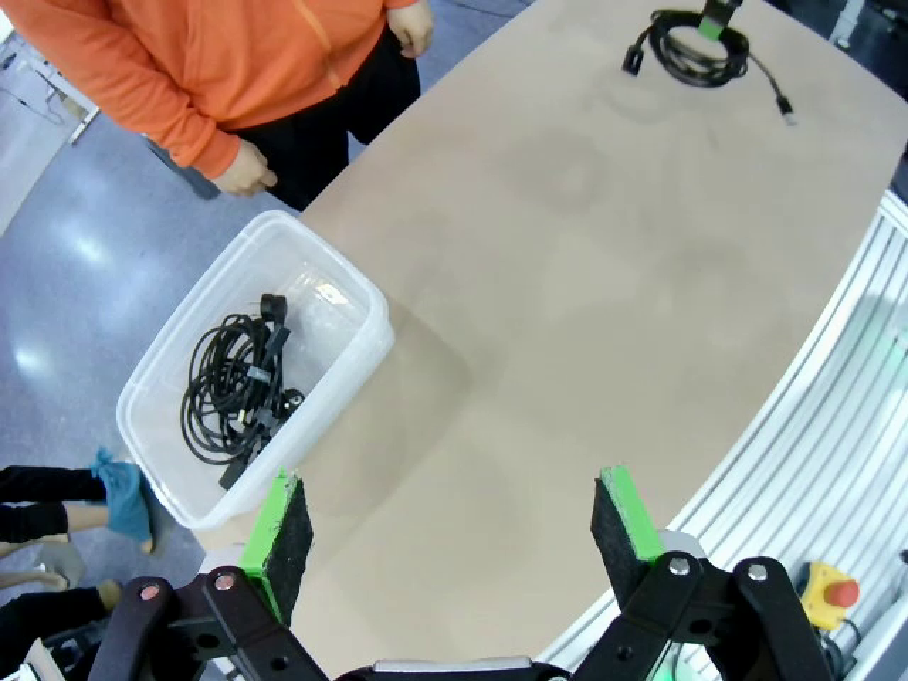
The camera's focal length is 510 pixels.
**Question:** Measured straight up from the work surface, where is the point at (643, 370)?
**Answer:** 0.0 centimetres

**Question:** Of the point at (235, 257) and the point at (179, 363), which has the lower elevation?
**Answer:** the point at (179, 363)

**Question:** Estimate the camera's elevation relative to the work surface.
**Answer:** 55.4 centimetres

